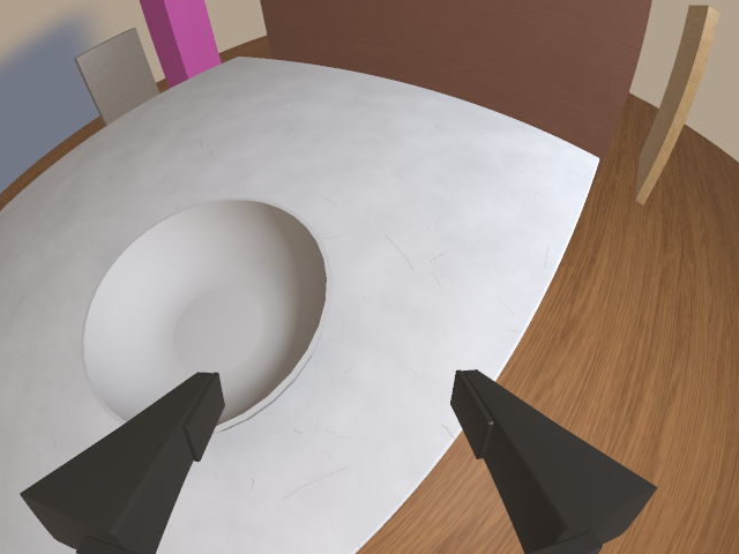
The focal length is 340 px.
Between pixel (319, 494) and the bowl at (208, 308), how far is it? Reply in plain English.
=> Best guess: 14.2cm.
Between pixel (687, 338) and pixel (486, 507), how far is it? Reply in plain English.
=> Best guess: 115.7cm.
Between pixel (663, 144) and pixel (473, 236), how far is it? Reply in plain English.
=> Best guess: 187.7cm.
Between pixel (176, 39) and pixel (402, 100), how far is it? Reply in plain English.
=> Best guess: 106.6cm.
Estimate depth: the bowl at (208, 308). Reply in plain English.
=> Roughly 21.6cm.
